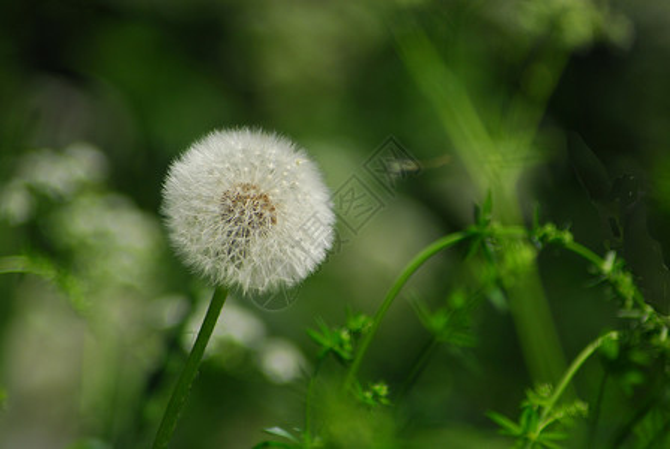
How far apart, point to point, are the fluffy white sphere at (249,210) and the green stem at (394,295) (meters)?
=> 0.046 m
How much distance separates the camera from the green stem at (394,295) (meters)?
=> 0.257 m
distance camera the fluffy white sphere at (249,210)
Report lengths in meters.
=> 0.277 m
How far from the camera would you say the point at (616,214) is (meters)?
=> 0.280 m
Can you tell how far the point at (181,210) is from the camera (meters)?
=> 0.273 m
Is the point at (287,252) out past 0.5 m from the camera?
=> no
